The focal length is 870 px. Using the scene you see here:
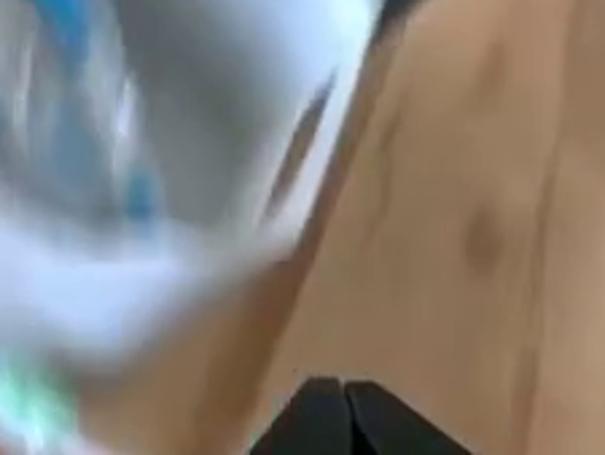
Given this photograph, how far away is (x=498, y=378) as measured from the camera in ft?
1.05

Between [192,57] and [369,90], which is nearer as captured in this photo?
[192,57]

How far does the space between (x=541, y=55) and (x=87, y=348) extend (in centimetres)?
33.1

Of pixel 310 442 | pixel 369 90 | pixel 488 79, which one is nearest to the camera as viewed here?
pixel 310 442

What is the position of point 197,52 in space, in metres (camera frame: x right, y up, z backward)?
(-0.035, 0.058, -0.291)

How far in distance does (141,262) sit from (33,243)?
0.02 meters

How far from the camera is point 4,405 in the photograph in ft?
0.71

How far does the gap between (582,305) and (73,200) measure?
228 millimetres

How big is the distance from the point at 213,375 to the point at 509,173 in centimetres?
19.7

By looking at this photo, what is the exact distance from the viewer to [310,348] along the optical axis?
0.28m

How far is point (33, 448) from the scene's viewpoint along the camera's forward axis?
8.45 inches

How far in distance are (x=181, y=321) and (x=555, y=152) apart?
0.24 metres

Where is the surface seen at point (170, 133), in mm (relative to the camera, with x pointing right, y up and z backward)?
(-45, 32, -296)

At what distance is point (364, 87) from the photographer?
37.8 cm

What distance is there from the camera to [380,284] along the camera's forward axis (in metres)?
0.32

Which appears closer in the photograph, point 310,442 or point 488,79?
point 310,442

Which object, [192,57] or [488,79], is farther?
[488,79]

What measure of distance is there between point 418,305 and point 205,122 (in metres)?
0.10

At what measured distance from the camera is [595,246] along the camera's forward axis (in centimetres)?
40.1

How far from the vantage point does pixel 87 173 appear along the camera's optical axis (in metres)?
0.24

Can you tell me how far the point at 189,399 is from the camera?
0.25 meters

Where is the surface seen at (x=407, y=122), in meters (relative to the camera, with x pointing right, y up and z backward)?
(0.044, 0.044, -0.379)

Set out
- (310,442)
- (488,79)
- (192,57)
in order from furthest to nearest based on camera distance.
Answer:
1. (488,79)
2. (192,57)
3. (310,442)
